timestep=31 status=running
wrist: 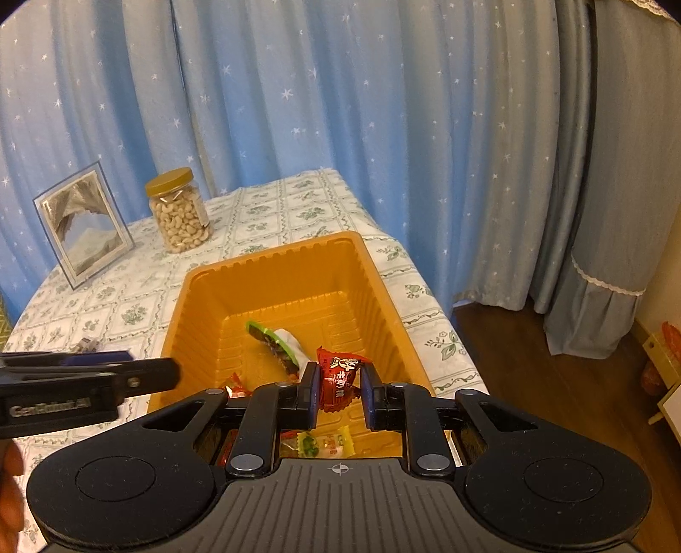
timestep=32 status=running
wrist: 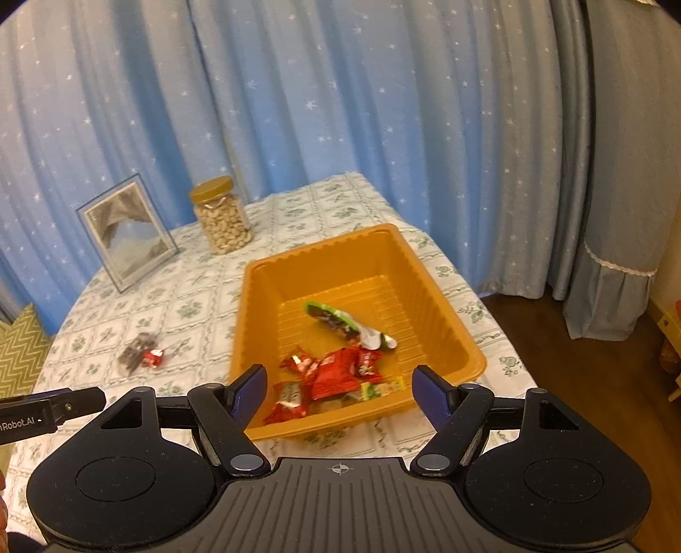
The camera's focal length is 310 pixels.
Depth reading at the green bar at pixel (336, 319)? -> Roughly 36.0 cm
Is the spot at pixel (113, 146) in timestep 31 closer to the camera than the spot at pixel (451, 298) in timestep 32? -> No
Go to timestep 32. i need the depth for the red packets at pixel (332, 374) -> Roughly 30.2 cm
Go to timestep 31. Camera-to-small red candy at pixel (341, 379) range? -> Roughly 13.5 cm
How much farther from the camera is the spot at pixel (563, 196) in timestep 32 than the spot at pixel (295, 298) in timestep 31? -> 60.4 cm
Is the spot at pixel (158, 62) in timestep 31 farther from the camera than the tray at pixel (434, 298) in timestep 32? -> Yes
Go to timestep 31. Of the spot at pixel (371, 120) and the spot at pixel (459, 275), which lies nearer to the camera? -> The spot at pixel (371, 120)
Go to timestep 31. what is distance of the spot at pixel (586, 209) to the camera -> Roughly 82.7 cm
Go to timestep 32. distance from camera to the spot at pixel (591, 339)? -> Roughly 105.7 cm
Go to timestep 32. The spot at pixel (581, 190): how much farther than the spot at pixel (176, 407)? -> Roughly 81.9 cm
